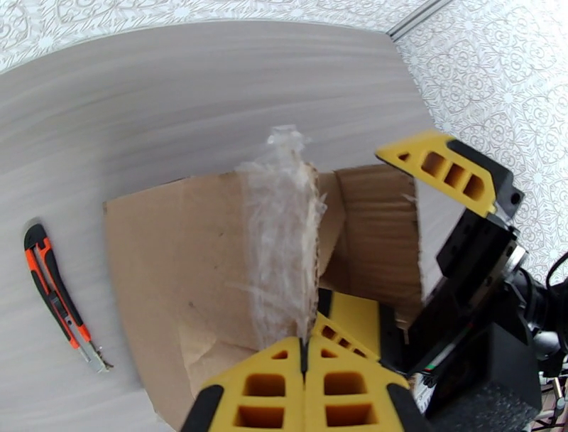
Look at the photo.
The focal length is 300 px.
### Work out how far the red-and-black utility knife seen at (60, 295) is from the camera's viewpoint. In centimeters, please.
23.3 cm

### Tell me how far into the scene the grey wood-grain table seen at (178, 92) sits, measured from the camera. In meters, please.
0.370 m

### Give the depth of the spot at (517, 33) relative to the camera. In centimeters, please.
45.9 cm

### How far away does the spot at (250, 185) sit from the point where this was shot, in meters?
0.105 m

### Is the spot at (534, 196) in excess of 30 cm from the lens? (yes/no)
yes

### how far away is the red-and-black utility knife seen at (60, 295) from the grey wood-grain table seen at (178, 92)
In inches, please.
12.1 in

